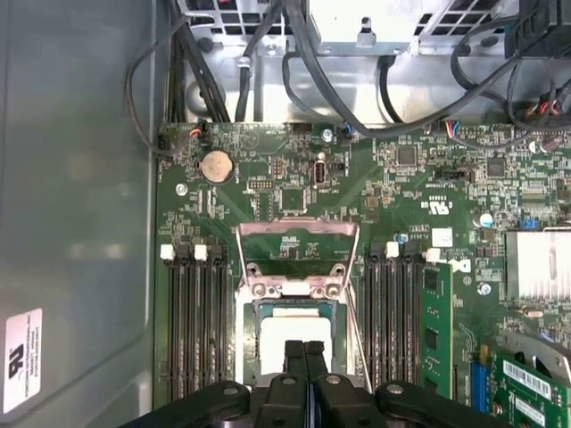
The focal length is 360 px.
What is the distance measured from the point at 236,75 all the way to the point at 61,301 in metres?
0.184

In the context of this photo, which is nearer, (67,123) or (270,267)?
(67,123)

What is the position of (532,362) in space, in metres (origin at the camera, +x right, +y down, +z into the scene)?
(0.126, 0.073, 0.177)

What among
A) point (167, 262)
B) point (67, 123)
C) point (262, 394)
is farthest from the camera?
point (167, 262)

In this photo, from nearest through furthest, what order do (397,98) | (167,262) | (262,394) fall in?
(262,394) → (167,262) → (397,98)

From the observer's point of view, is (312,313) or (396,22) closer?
(396,22)

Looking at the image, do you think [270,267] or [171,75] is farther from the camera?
[171,75]

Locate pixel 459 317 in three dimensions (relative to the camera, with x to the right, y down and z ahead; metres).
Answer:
(0.112, 0.064, 0.224)

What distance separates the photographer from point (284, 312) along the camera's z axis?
0.219 metres

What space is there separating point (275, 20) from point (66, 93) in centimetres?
13.6

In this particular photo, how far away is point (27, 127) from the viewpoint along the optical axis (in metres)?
0.115

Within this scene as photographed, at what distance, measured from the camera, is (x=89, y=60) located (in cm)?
15.5

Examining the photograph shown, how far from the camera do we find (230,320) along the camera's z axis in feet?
0.736

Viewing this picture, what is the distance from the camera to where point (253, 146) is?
23.1 centimetres

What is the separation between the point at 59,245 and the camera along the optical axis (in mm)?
135

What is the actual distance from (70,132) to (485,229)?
0.764ft

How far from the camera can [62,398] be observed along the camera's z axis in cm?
13.8

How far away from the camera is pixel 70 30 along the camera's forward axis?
14.0 cm

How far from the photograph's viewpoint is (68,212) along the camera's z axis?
0.139 m

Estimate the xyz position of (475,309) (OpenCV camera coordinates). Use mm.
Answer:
(122, 59, 224)

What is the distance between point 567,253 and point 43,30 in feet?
0.952

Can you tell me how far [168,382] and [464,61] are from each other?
293 mm

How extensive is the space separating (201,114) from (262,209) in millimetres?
83
